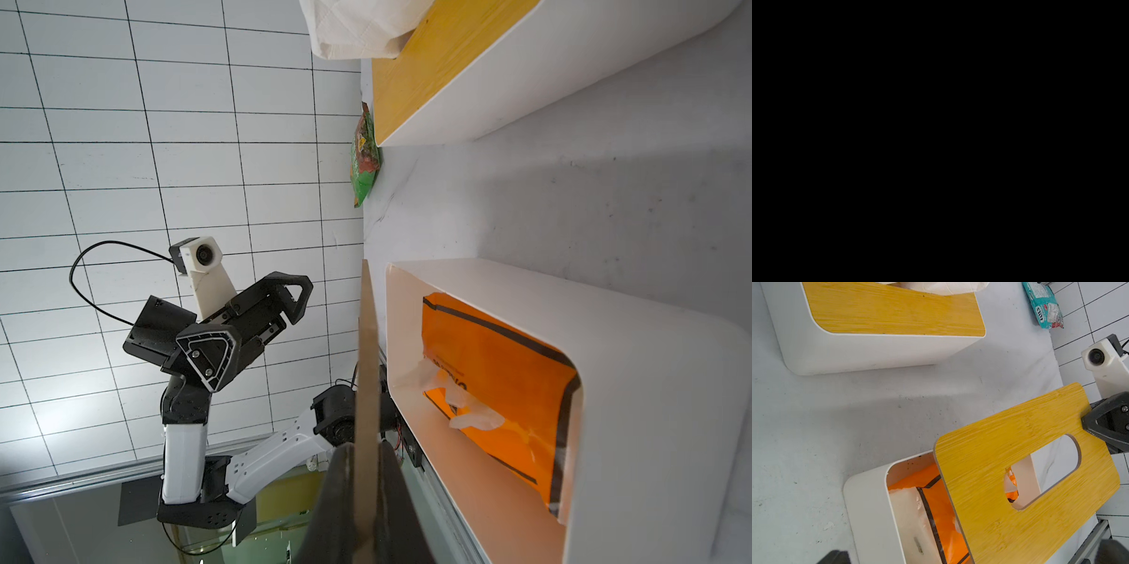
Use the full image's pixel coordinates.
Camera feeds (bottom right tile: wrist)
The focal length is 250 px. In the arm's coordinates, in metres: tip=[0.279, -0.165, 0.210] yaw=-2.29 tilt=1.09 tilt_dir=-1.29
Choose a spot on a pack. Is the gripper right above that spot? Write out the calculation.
Pack: at (939, 501)
Where the gripper would land: (802, 538)
Gap right in the picture ≈ 0.086 m
Gap up in the picture ≈ 0.028 m
Picture right, in the arm's axes = (cos(yaw), sin(yaw)) = (cos(-2.29), sin(-2.29)) = (-0.659, -0.752)
Picture up, in the arm's axes = (-sin(yaw), cos(yaw)) = (0.752, -0.659)
Move = gap right × picture right + gap up × picture up = 0.086 × (-0.659, -0.752) + 0.028 × (0.752, -0.659) = (-0.036, -0.083) m
New position = tip + move = (0.279, -0.165) + (-0.036, -0.083) = (0.243, -0.248) m
Distance to move = √((-0.036)² + (-0.083)²) = 0.090 m
Lined up (within 0.02 m)? 0.090 ≥ 0.02, so no
